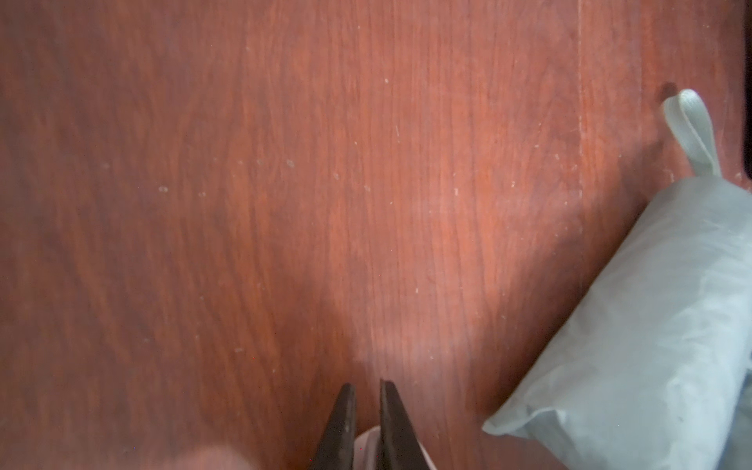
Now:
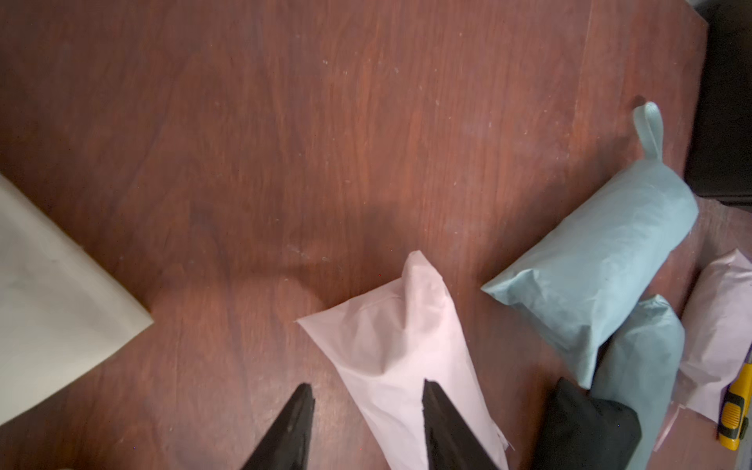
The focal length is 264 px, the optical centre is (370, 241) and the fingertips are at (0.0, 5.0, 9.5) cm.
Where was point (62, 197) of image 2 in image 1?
out of view
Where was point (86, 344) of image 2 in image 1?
out of view
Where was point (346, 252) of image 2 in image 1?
[254, 449]
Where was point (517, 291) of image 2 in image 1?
[538, 431]
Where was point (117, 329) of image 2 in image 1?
out of view
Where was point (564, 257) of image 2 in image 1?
[602, 380]
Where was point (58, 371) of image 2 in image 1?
out of view
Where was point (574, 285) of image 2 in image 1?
[628, 436]
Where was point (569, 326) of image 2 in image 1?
out of view
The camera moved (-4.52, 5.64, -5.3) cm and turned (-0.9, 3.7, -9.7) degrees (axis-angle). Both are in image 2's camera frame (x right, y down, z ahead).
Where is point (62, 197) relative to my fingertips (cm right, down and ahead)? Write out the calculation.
In image 1: out of view, so can't triangulate
Depth ≈ 10.1 cm
Right of the camera = (x - centre x) × depth / focal length = (62 - 370) × 10.1 / 264 = -11.8 cm
Down from the camera = (y - centre y) × depth / focal length = (197 - 241) × 10.1 / 264 = -1.7 cm
Offset = (right, down, depth) - fingertips = (-11.8, -1.7, 10.1) - (0.0, 5.0, 9.5) = (-11.8, -6.7, 0.6) cm
Between the fingers? no
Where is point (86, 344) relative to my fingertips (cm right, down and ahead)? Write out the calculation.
In image 1: out of view, so can't triangulate
Depth ≈ 9.5 cm
Right of the camera ≈ -10.3 cm
Down from the camera ≈ 3.5 cm
Offset = (right, down, depth) - fingertips = (-10.3, 3.5, 9.5) - (0.0, 5.0, 9.5) = (-10.3, -1.5, 0.0) cm
Between the fingers? no
